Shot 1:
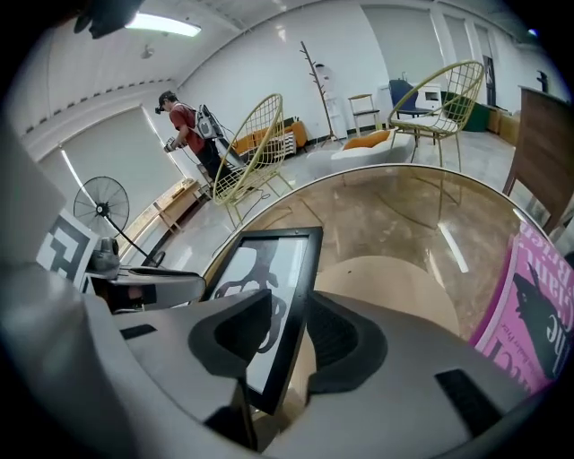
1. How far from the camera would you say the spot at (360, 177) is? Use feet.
Approx. 0.9 feet
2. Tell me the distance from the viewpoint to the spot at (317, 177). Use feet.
Approx. 3.6 feet
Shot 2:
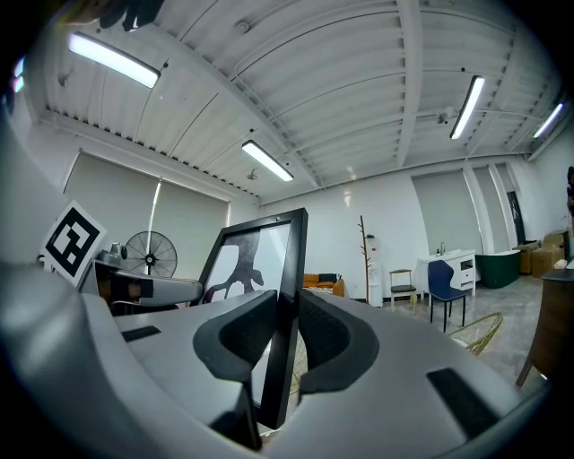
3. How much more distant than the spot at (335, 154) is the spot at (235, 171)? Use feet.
Approx. 1.4 feet
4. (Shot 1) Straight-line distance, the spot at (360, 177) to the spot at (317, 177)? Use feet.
Approx. 2.8 feet
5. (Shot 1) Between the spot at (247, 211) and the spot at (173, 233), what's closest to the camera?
The spot at (247, 211)
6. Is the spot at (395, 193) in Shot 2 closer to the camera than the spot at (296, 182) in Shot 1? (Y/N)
N
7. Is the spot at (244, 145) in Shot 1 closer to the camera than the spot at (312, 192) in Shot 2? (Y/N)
Y
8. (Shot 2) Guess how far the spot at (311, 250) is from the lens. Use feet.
Approx. 10.7 feet
